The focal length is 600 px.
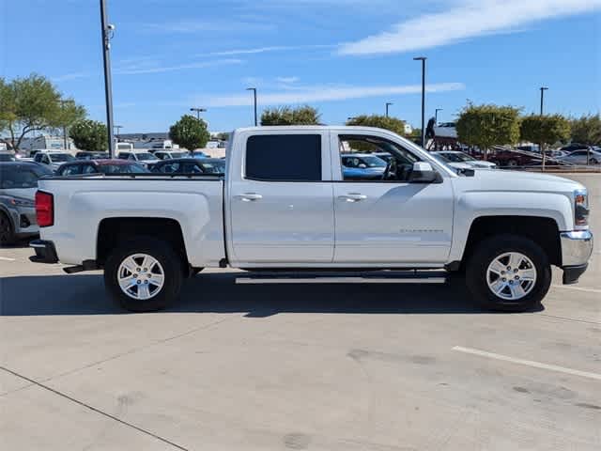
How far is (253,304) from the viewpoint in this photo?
674 centimetres

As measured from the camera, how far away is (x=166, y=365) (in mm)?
4895

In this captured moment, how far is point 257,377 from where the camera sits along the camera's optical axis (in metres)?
4.61

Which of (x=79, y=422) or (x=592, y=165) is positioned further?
(x=592, y=165)

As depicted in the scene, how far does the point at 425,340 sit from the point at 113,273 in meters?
3.33

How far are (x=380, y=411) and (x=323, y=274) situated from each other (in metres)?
2.40

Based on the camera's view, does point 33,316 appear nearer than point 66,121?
Yes

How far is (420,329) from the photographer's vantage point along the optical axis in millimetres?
5762

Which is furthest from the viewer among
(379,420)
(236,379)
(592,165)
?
(592,165)

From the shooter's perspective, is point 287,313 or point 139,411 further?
point 287,313

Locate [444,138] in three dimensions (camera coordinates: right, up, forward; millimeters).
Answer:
(12090, 7285, 50031)

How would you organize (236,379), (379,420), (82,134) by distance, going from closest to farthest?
1. (379,420)
2. (236,379)
3. (82,134)

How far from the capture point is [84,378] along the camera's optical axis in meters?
4.64

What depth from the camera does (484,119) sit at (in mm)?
37625

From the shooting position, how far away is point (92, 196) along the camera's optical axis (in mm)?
6281

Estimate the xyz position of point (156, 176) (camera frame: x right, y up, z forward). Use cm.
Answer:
(-168, 57, 694)

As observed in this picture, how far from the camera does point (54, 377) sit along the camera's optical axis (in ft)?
15.3

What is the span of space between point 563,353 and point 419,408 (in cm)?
177

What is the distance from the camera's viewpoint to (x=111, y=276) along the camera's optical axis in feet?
20.9

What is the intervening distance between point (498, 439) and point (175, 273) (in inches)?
151

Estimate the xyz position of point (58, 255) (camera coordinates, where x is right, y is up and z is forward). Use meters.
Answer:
(-2.60, -0.32, 6.42)

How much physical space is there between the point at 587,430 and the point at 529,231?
3119mm

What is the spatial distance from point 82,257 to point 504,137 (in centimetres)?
3519
